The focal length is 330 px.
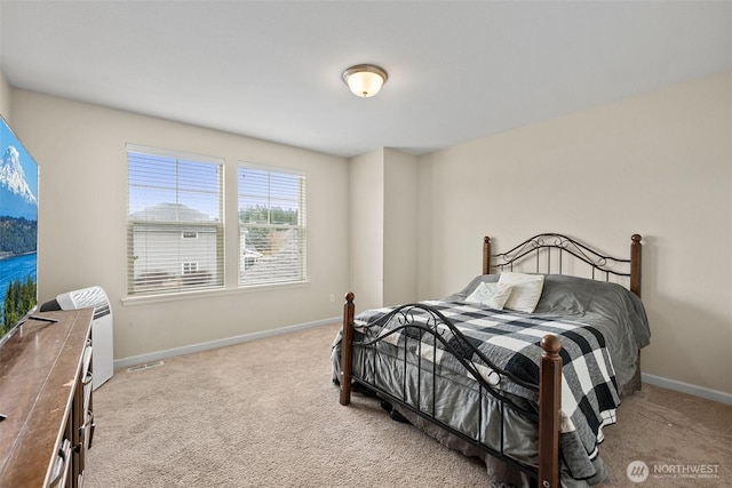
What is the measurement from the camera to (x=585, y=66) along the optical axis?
2346 millimetres

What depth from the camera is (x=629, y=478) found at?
1.69m

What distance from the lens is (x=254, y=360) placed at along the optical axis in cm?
331

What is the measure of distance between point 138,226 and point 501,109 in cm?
367

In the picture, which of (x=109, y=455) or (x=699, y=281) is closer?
(x=109, y=455)

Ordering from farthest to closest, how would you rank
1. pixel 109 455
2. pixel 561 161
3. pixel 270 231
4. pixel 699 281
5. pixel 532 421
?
pixel 270 231
pixel 561 161
pixel 699 281
pixel 109 455
pixel 532 421

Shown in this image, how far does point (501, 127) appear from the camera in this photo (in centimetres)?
356

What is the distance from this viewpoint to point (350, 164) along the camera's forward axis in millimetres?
4848

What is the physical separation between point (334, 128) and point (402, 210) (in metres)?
1.48

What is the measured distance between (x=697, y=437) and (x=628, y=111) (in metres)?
2.49

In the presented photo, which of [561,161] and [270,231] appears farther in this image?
[270,231]

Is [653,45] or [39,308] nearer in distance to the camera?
[653,45]

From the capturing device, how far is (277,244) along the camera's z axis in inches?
167

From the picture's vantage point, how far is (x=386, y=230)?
434cm

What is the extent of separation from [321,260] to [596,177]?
10.7 feet

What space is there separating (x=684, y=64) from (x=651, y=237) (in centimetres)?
129

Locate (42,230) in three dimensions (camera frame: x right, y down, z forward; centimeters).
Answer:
(-269, -11, 276)

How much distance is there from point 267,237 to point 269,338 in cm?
125

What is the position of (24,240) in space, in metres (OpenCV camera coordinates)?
(-1.65, -0.02, 1.60)

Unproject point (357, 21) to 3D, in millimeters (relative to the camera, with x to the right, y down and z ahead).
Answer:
(-48, -1258, 1866)

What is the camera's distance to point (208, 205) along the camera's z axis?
3676 mm

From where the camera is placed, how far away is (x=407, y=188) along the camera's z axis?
459cm

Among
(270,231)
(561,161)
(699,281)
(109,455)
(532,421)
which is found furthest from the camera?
(270,231)
